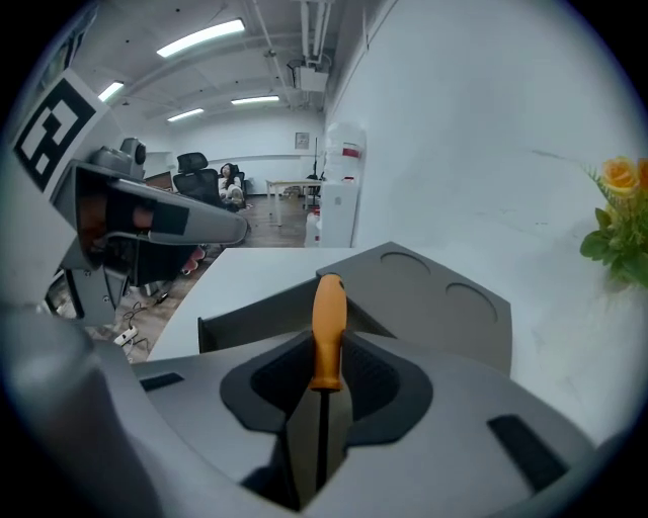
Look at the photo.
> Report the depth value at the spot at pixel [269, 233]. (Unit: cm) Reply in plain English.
Looking through the camera, the spot at pixel [269, 233] is about 255.9 centimeters away.
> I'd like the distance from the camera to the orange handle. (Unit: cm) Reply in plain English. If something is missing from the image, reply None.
In this image, the depth of the orange handle is roughly 10.6 centimeters.
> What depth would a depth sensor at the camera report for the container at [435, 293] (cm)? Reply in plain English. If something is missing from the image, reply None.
The camera depth at the container at [435, 293] is 16.3 centimeters.
